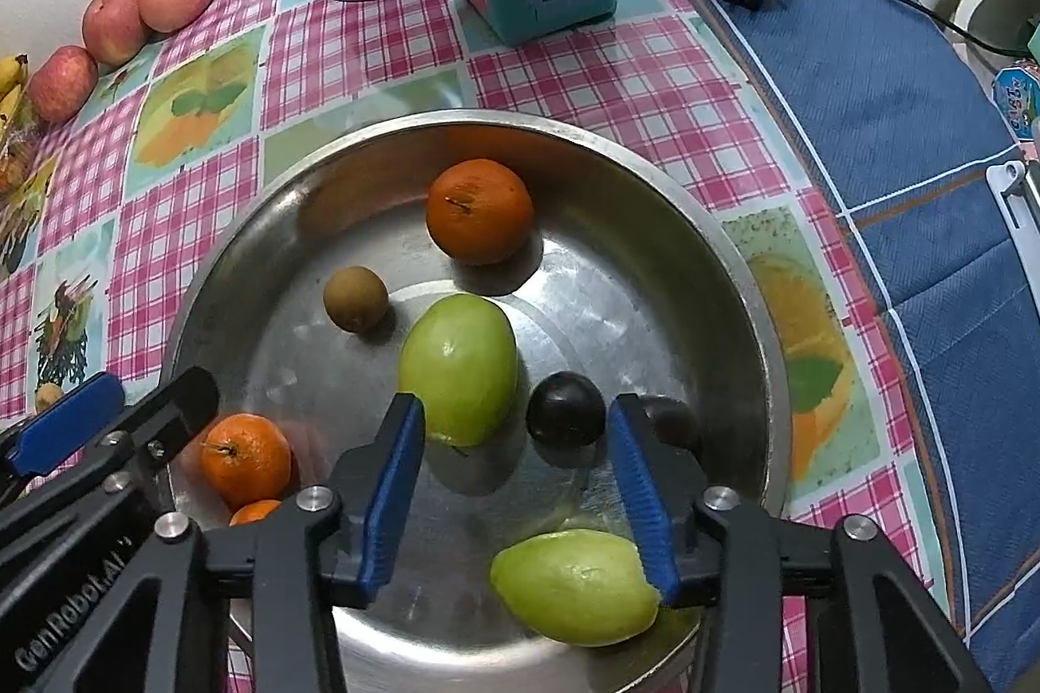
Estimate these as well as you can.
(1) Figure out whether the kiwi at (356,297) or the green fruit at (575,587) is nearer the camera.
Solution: The green fruit is closer.
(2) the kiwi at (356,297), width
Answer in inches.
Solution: 1.0 in wide.
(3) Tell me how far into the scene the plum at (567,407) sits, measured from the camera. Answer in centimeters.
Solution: About 15.1 cm from the camera.
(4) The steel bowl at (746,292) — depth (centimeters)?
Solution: The depth is 14.4 cm.
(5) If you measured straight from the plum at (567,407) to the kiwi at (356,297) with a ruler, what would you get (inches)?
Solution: They're about 3.4 in apart.
